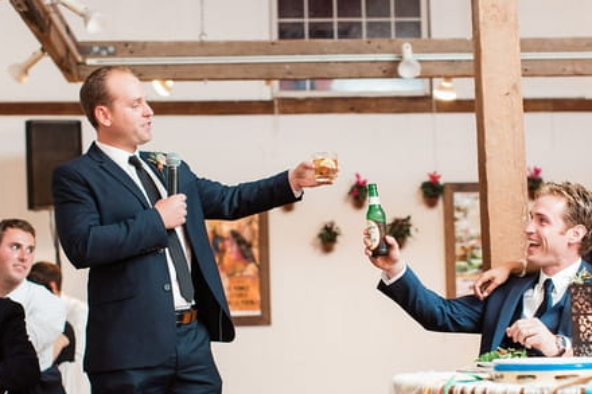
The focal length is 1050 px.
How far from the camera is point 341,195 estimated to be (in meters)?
8.60

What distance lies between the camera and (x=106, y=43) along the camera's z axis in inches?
275

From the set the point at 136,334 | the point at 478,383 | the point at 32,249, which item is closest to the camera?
the point at 478,383

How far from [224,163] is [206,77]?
1599 mm

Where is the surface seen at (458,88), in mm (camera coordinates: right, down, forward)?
(1346, -905, 8723)

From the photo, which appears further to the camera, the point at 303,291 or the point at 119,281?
the point at 303,291

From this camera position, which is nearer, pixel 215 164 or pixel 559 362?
pixel 559 362

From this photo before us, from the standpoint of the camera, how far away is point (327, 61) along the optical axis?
23.2 ft

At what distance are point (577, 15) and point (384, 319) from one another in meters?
3.03

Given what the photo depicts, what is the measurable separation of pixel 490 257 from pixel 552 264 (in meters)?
0.45

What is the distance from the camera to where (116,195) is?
118 inches

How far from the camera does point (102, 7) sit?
8.62 meters

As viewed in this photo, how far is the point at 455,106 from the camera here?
28.7 feet

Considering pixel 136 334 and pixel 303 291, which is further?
pixel 303 291

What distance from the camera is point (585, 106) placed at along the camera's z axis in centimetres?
877

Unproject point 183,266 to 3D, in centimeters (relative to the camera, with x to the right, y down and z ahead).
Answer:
(-32, 20, 298)

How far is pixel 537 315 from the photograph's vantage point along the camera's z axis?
116 inches

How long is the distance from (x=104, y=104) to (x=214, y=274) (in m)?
0.60

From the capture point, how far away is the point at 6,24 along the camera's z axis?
8.61 meters

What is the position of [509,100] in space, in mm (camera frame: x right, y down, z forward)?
(729, -331, 3589)

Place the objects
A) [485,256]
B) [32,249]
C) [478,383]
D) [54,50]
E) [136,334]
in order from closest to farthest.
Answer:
[478,383]
[136,334]
[485,256]
[32,249]
[54,50]

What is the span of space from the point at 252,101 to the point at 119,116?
219 inches

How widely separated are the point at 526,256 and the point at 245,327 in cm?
540
